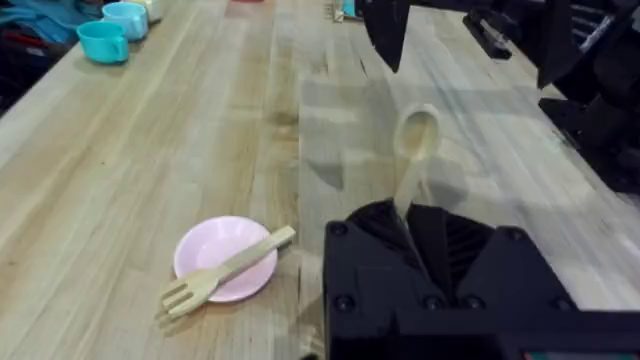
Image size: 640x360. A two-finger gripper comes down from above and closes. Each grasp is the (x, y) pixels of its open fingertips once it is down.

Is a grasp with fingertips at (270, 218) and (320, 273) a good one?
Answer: No

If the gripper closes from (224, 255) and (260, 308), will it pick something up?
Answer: Yes

